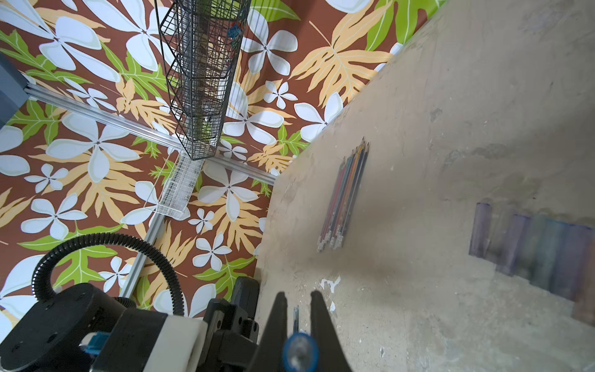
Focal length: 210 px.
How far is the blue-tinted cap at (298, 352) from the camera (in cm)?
6.4
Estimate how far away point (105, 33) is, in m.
0.507
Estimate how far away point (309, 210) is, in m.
0.544
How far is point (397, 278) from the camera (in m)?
0.257
